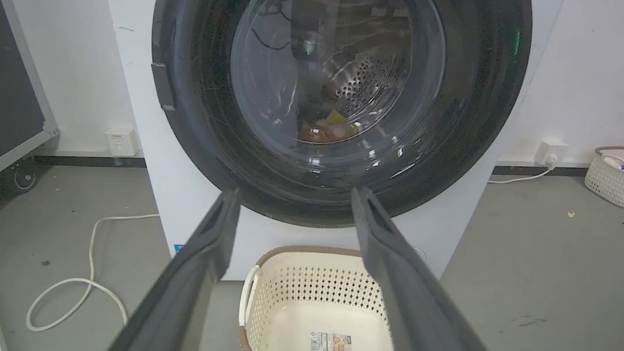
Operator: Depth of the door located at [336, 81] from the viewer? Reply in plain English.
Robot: The z-distance from the camera to the door located at [336, 81] is 17.4 inches.
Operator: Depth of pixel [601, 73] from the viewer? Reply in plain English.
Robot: The z-distance from the camera to pixel [601, 73] is 38.4 inches.
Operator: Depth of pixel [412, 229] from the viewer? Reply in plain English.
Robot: The z-distance from the camera to pixel [412, 229] is 22.4 inches.
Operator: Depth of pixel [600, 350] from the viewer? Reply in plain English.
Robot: The z-distance from the camera to pixel [600, 350] is 22.3 inches.
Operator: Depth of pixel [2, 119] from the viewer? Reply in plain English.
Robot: The z-distance from the camera to pixel [2, 119] is 29.9 inches.
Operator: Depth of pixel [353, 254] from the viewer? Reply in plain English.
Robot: The z-distance from the camera to pixel [353, 254] is 22.3 inches.
